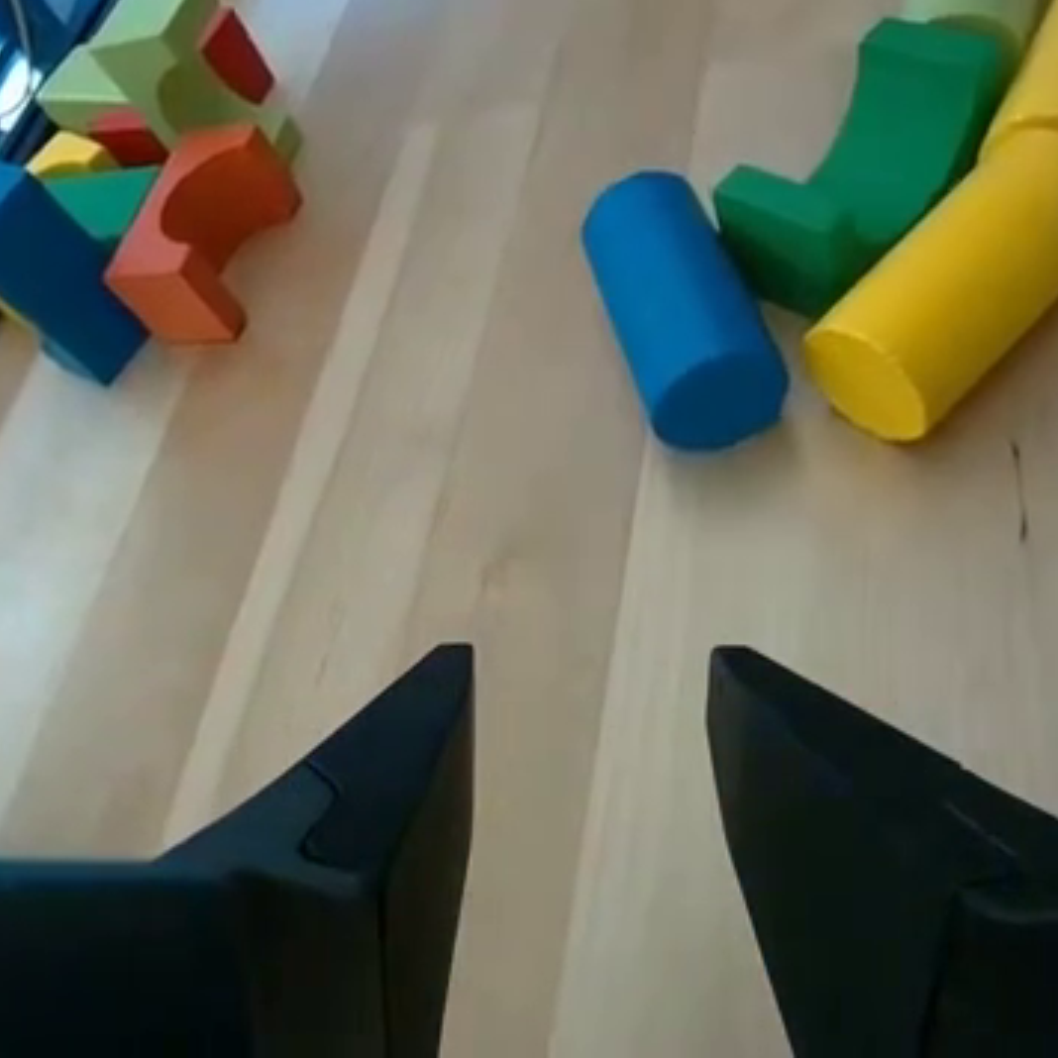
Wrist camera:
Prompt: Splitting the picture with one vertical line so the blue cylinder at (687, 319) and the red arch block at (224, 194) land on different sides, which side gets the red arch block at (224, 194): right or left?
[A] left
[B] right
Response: A

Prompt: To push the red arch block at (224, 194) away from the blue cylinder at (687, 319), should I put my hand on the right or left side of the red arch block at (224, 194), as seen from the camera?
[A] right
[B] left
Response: A

